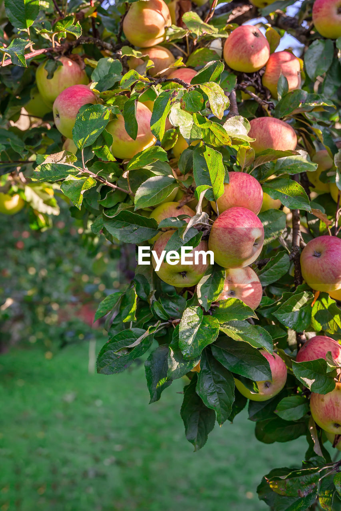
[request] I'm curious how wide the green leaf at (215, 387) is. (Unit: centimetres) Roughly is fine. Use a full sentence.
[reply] The breadth of the green leaf at (215, 387) is about 5 cm.
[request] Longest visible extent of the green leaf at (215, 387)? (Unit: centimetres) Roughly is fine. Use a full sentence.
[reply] In real life, the green leaf at (215, 387) is about 9 cm long.
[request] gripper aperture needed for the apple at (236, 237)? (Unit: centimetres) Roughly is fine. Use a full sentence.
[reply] From the image, the width of the apple at (236, 237) is estimated at 7 cm.
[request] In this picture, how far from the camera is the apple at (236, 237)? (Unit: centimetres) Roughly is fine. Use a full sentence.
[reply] Seen from the camera, the apple at (236, 237) lies at a depth of 71 cm.
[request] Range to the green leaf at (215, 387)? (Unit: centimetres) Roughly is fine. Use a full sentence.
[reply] The distance between the camera and the green leaf at (215, 387) comes out to 75 cm.
